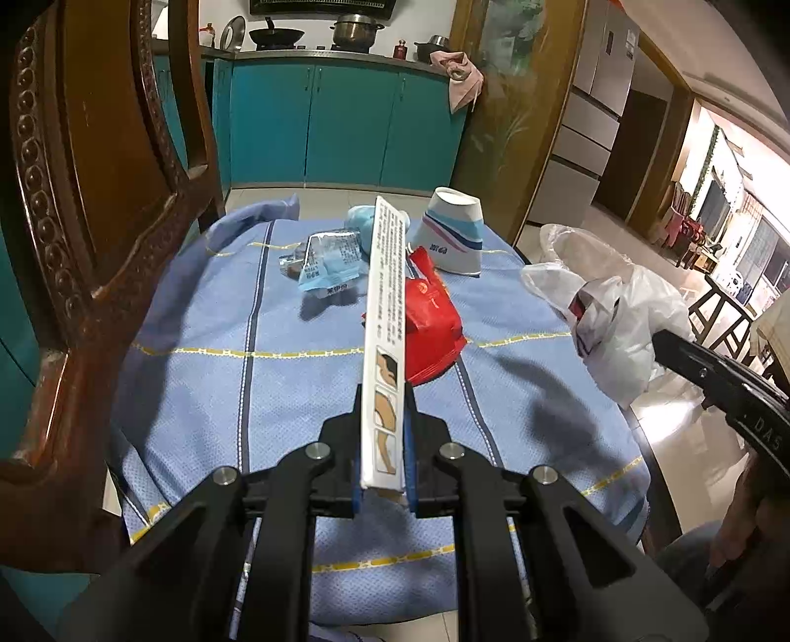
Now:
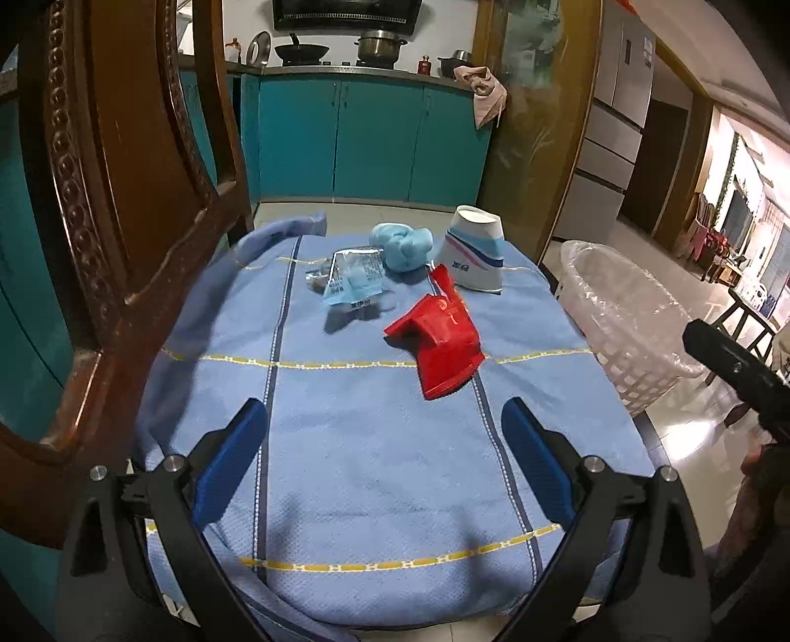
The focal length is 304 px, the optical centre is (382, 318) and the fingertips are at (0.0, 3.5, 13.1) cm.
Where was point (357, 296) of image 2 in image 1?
[333, 281]
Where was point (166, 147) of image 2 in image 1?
[134, 128]
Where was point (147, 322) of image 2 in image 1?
[116, 317]
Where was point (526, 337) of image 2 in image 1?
[507, 320]
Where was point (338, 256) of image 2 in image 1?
[313, 240]
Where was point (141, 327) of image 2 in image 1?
[110, 323]
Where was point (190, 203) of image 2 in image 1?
[159, 187]
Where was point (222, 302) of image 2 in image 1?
[193, 291]
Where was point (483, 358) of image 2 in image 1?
[465, 342]
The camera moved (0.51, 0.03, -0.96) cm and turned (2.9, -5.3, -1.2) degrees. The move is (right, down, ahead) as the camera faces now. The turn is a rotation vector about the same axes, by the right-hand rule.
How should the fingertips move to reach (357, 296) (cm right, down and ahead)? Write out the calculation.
In image 1: (333, 281)
Lens distortion: small
Corrected for the turn = (333, 281) rotated by (-2.9, 5.3, 1.2) degrees = (362, 296)
Parallax in x = 362 - 357 = 5 px, too small to triangulate
Depth ≈ 27.2 cm
Right of the camera = (x - centre x) · depth / focal length = (357 - 382) · 27.2 / 304 = -2.2 cm
Down from the camera = (y - centre y) · depth / focal length = (296 - 318) · 27.2 / 304 = -2.0 cm
From the fingertips = (right, down, depth) - fingertips = (-2.2, -2.0, 27.2) - (0.0, 3.5, 13.1) = (-2.2, -5.5, 14.1) cm
Between the fingers? no
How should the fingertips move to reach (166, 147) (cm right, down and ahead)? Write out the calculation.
In image 1: (134, 128)
Lens distortion: too large to triangulate
Depth ≈ 16.3 cm
Right of the camera ≈ -16.9 cm
Down from the camera ≈ -13.3 cm
From the fingertips = (right, down, depth) - fingertips = (-16.9, -13.3, 16.3) - (0.0, 3.5, 13.1) = (-16.9, -16.8, 3.2) cm
Between the fingers? no
